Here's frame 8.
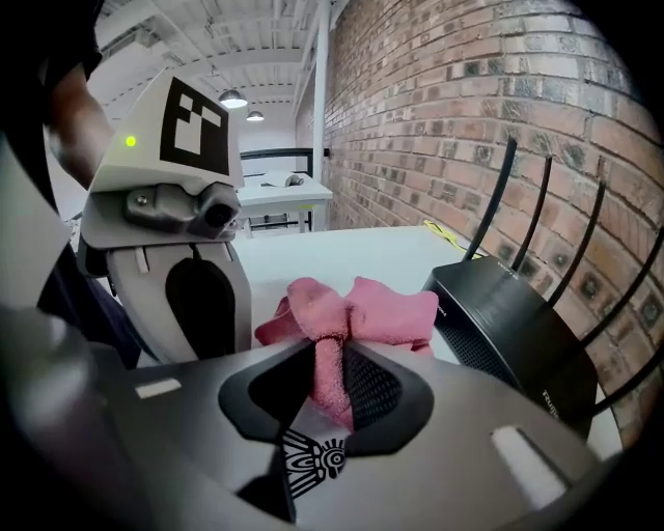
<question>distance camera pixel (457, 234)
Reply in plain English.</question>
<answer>That's 35.0cm.</answer>
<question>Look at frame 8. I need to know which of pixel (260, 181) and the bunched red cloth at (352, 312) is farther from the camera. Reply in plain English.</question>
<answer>The farther one is pixel (260, 181).</answer>
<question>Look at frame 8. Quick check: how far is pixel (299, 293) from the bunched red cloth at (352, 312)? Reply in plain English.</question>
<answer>Best guess: 4.3cm.</answer>
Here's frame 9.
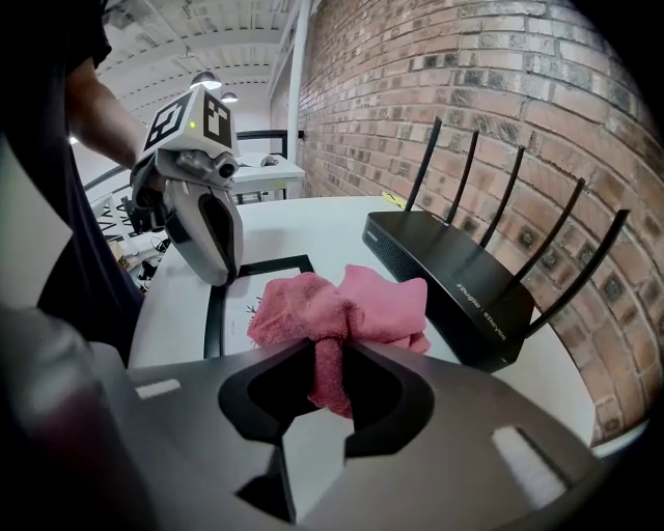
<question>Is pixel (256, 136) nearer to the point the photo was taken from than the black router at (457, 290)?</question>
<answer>Nope</answer>
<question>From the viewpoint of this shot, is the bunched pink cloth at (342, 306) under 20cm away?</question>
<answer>Yep</answer>
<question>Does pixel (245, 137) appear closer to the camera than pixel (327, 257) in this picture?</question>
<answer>Nope</answer>
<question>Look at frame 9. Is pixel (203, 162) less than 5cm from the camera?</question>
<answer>Nope</answer>
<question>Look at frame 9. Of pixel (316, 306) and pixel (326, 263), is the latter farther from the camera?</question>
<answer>Yep</answer>
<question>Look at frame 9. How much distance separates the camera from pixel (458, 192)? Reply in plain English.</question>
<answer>I'd say 23.6cm.</answer>
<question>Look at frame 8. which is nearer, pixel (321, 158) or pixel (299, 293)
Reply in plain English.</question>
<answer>Looks like pixel (299, 293).</answer>
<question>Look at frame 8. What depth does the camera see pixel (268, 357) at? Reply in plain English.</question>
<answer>Estimated at 7.1cm.</answer>
